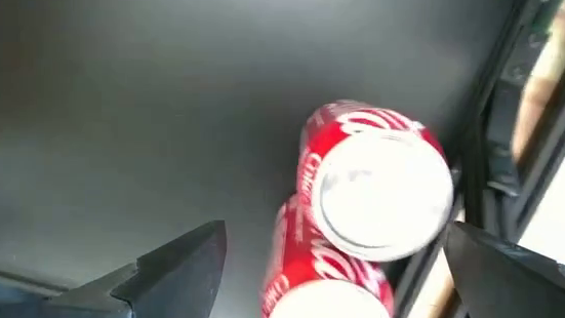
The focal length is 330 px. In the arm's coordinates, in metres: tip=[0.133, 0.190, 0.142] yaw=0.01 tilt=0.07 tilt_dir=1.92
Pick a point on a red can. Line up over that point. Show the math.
Red can: at (326, 294)
Going straight down, the gripper lands at: (331, 208)
Error right in the picture ≈ 0.000 m
Error up in the picture ≈ -0.041 m
Picture right, in the arm's axes = (cos(yaw), sin(yaw)) = (cos(0.01), sin(0.01)) = (1.000, 0.010)
Picture up, in the arm's axes = (-sin(yaw), cos(yaw)) = (-0.010, 1.000)
Move = error right * picture right + error up * picture up = 0.000 * (1.000, 0.010) + (-0.041) * (-0.010, 1.000) = (0.000, -0.041) m
Target = tip + move = (0.133, 0.190) + (0.000, -0.041) = (0.133, 0.149) m
Length of the move = sqrt(0.000^2 + (-0.041)^2) = 0.041 m
Lined up before the move (within 0.02 m)? 0.041 >= 0.02, so no
